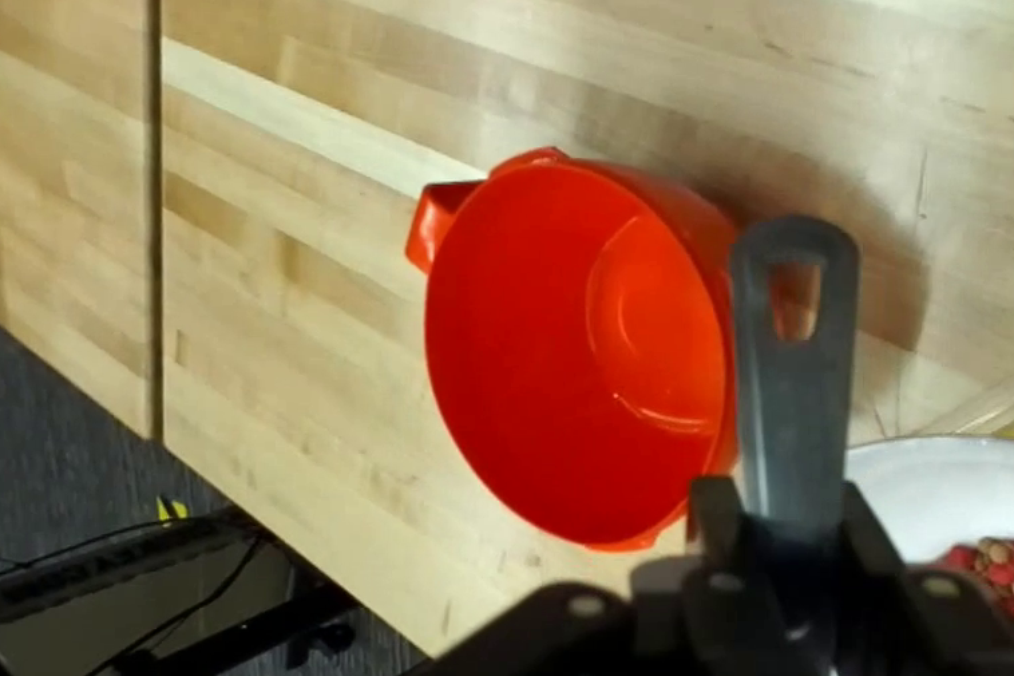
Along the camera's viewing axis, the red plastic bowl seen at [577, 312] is 42.1 cm out.
